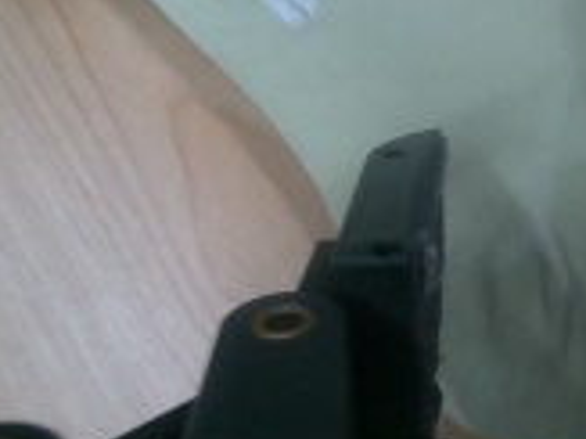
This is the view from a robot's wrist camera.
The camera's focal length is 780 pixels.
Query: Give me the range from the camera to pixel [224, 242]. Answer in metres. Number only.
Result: 0.129
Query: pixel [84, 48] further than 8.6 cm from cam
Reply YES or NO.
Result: YES
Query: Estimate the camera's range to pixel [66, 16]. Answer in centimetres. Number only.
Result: 15.0
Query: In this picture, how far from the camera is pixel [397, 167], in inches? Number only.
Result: 3.4
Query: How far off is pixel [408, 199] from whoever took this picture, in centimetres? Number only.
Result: 7.9
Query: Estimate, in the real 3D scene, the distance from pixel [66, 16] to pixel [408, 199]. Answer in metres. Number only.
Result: 0.094
